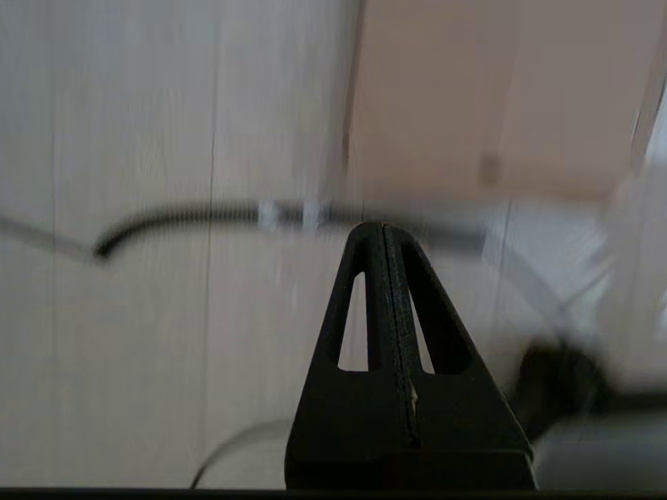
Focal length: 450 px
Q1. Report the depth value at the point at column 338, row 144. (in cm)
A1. 63.0 cm

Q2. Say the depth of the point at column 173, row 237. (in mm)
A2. 646 mm

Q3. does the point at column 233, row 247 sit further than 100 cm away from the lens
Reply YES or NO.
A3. NO

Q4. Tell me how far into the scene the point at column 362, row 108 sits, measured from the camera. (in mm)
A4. 538 mm

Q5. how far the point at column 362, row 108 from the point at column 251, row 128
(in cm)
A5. 17.3 cm

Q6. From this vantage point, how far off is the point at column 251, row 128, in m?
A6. 0.628 m

